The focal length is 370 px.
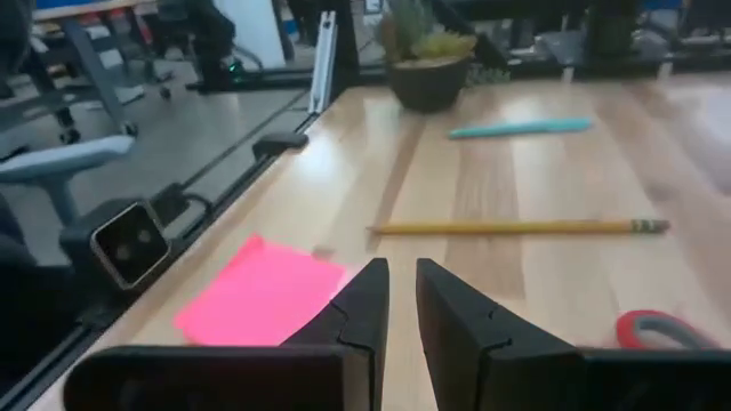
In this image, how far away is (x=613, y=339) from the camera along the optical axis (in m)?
0.172

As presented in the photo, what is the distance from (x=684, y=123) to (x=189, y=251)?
44.9cm

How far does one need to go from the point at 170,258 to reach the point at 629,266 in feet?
0.954

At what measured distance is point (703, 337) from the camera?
0.523 feet

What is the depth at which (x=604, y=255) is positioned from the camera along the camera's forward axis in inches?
8.57

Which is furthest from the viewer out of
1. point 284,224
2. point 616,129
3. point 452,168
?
point 616,129

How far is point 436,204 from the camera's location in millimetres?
284

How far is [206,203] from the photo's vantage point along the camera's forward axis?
0.319 meters

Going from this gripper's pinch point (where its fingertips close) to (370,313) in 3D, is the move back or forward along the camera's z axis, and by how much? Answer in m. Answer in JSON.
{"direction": "back", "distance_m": 0.039}

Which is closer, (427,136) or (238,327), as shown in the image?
(238,327)

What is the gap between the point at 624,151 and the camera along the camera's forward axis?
1.039 ft

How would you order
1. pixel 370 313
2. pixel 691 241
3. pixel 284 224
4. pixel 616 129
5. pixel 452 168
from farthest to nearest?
pixel 616 129, pixel 452 168, pixel 284 224, pixel 691 241, pixel 370 313

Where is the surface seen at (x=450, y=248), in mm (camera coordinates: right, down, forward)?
(54, 26, 240)

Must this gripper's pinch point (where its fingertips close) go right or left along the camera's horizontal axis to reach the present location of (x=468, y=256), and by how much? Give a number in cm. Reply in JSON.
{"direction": "right", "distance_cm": 5.3}

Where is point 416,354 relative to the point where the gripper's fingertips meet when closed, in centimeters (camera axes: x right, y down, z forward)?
(1.3, 5.2, 7.0)

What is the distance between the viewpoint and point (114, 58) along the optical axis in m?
3.541

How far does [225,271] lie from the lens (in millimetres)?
214

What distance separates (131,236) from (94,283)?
3.4cm

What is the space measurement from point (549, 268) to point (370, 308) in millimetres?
177

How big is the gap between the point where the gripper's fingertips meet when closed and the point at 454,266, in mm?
125

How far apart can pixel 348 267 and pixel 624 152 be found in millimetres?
259

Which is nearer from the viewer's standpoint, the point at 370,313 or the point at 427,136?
the point at 370,313

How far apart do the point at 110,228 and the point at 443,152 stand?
27.1 centimetres

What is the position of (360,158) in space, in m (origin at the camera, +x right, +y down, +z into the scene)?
(-0.007, -0.049, 0.367)

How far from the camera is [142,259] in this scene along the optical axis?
0.234 metres

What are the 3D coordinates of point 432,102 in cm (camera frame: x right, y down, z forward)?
(7.5, -12.3, 43.2)
